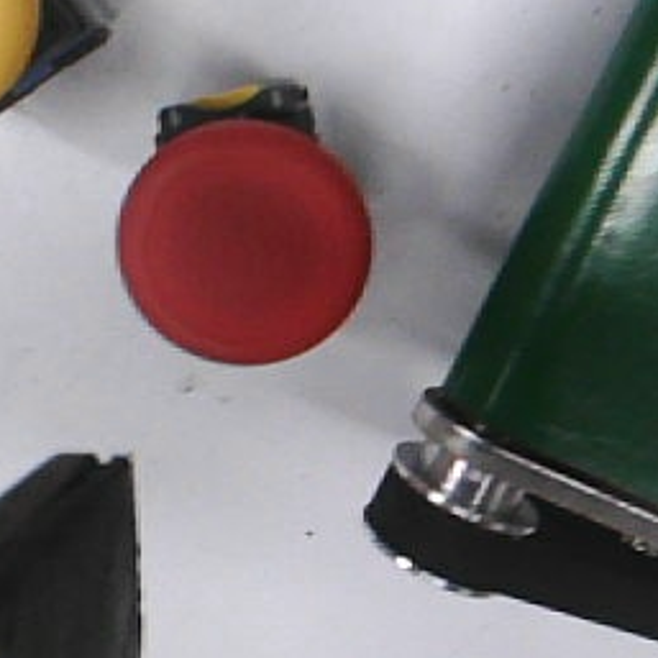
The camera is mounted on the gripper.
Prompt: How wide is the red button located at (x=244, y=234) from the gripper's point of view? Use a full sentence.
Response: A grasp on the red button located at (x=244, y=234) requires a jaw opening of about 3.8 cm.

